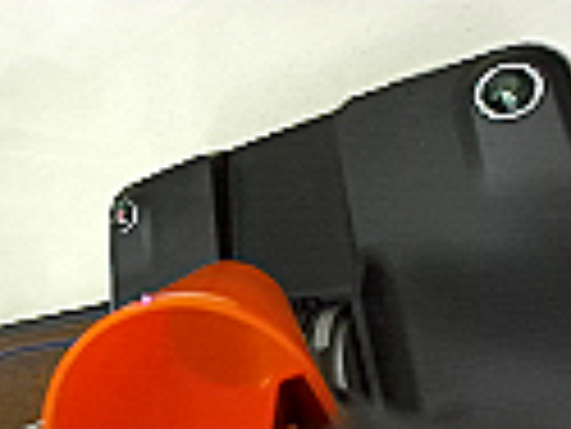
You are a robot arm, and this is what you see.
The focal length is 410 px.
> How far apart are the surface at (472,381) and the surface at (500,335) in real space, point to point?
4.9 centimeters
> If you measured from the camera, would the surface at (130,248) or the surface at (500,335) be closer?
The surface at (500,335)
> Between the surface at (527,266) and the surface at (271,239), which is at greater depth?
The surface at (271,239)
> quick q: the surface at (472,381) under 51 centimeters from the cam?
Yes
> Need to know how much deeper the surface at (472,371) is than the surface at (271,298).
24.7 centimeters
